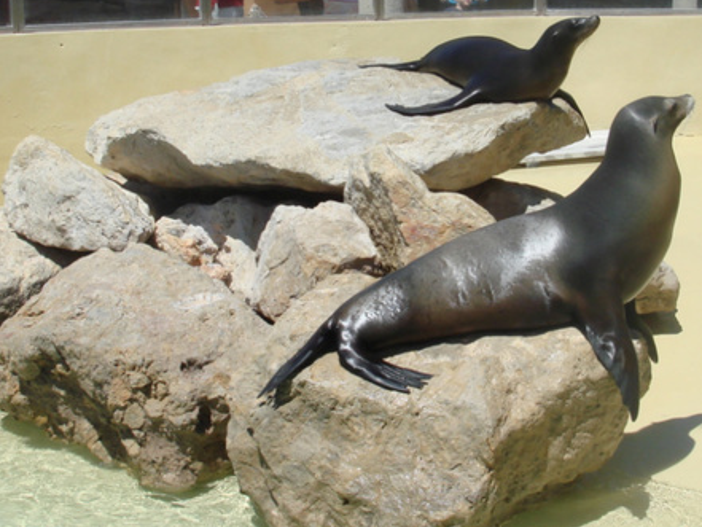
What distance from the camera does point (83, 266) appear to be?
6.01 metres

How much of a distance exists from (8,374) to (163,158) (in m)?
1.76

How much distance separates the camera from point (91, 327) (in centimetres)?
549

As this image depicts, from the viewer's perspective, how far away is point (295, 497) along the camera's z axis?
14.9ft

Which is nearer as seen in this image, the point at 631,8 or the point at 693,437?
the point at 693,437

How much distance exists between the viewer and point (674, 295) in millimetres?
6030

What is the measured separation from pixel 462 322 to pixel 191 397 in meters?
1.22

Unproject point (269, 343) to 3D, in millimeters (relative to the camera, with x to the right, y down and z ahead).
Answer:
(-319, 313, 5059)

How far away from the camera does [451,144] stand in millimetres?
6333

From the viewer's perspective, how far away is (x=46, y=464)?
554cm

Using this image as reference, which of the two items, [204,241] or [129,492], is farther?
[204,241]

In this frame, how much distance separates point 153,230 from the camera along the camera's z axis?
6.72 meters

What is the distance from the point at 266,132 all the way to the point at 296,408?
2.54 metres

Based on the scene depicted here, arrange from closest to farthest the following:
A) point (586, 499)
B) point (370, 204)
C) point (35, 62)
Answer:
point (586, 499), point (370, 204), point (35, 62)

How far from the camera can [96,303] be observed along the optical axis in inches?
222

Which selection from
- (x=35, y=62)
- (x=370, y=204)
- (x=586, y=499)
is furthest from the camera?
(x=35, y=62)

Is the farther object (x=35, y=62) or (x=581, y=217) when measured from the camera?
(x=35, y=62)

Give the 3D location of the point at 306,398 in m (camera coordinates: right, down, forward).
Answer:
(-0.16, 0.48, 4.54)

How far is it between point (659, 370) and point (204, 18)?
4876mm

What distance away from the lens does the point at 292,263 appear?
590cm

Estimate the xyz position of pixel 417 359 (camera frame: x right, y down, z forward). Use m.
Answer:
(0.24, 0.35, 4.63)

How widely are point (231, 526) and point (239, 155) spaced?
93.4 inches

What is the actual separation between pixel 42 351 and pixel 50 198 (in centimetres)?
124
